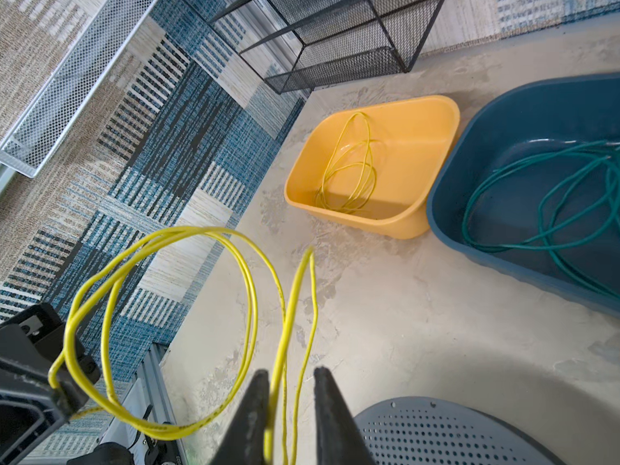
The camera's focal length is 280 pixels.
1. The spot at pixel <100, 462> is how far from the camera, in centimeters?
35.5 centimeters
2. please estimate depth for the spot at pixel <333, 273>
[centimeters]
40.1 centimeters
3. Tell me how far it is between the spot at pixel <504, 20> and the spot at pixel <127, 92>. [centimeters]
63.4 centimeters
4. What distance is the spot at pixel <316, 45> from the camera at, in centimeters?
58.2 centimeters
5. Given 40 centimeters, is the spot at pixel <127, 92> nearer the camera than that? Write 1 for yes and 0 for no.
0
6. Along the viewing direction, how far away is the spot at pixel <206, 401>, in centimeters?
45.4 centimeters
